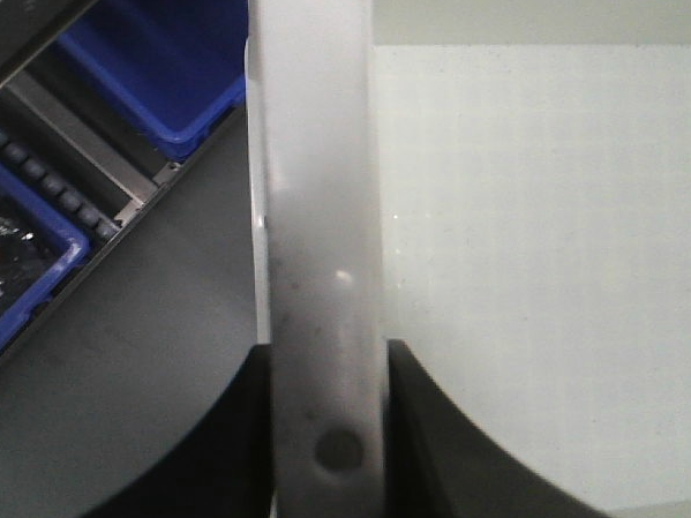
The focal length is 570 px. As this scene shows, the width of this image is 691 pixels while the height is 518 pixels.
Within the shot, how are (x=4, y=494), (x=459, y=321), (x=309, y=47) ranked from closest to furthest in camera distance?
(x=309, y=47), (x=459, y=321), (x=4, y=494)

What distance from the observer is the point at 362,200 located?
0.283ft

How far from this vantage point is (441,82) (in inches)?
11.60

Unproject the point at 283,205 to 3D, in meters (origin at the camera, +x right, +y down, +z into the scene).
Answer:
(-0.009, -0.008, 0.085)

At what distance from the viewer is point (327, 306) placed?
0.086m

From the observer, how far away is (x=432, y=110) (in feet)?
0.966

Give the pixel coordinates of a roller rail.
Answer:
(54, 185)

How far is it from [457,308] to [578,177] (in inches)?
3.82

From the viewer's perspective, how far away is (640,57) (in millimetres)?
315

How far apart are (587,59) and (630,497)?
0.234 metres

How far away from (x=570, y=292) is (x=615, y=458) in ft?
0.295

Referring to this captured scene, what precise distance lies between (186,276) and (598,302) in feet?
2.785

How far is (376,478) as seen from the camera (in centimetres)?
8.4

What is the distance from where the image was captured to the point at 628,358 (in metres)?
0.312

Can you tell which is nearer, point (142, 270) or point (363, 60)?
point (363, 60)

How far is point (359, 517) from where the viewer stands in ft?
0.278

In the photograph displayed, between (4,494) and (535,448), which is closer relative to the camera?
(535,448)

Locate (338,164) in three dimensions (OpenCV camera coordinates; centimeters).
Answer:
(-0.1, -1.4, 8.6)
